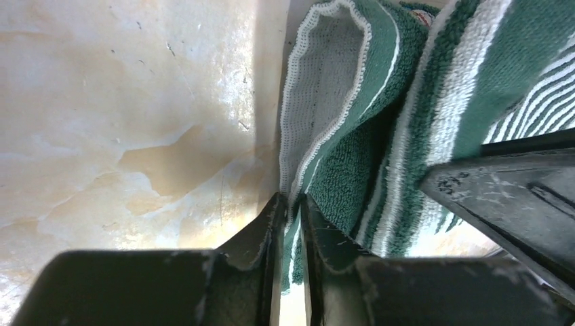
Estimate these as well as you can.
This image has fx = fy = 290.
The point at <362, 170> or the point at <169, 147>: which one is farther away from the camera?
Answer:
point at <362, 170>
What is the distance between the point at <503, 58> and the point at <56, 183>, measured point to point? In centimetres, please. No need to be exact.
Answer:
17
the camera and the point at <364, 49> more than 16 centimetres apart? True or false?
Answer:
false
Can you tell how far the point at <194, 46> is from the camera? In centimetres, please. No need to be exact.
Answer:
10
